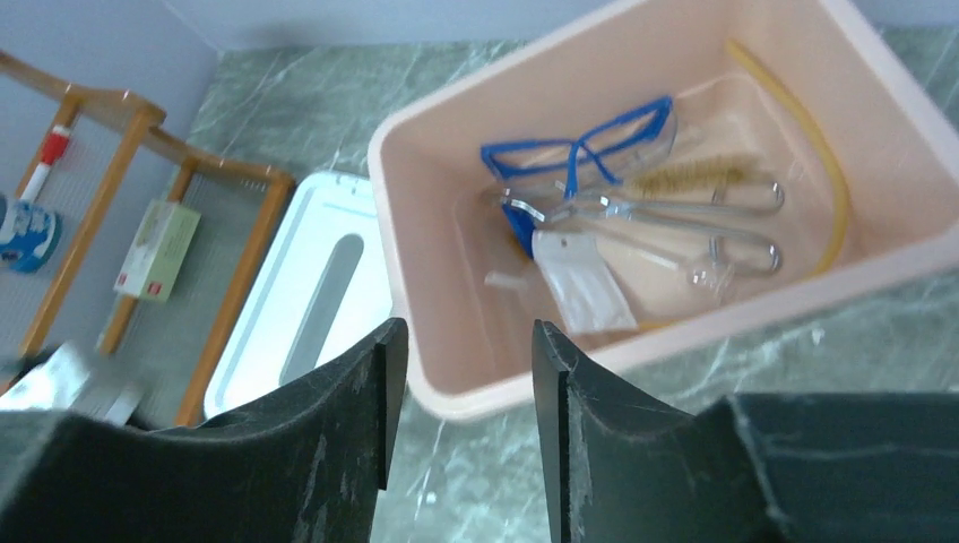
What's the remaining forward stroke to the bin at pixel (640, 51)? Report lengths in centimetres. A rough figure will do. Tell me briefly.

25cm from the fingertips.

What's the remaining forward stroke to the white packet? Report lengths in centimetres. A rough figure will do. Tell me briefly.

14cm from the fingertips.

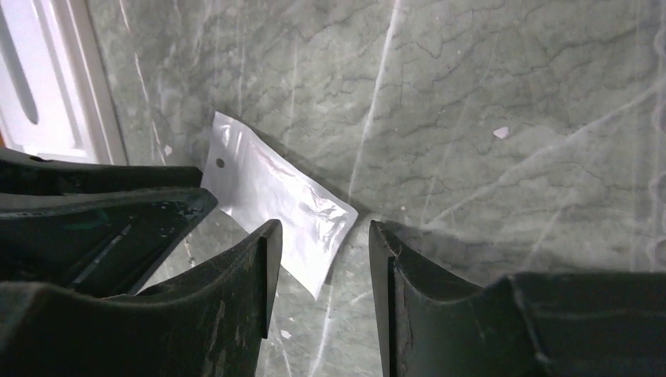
What's the remaining forward stroke to the white packet? Report lengths in centimetres. A rough figure will do. Tell me briefly.

3cm from the fingertips.

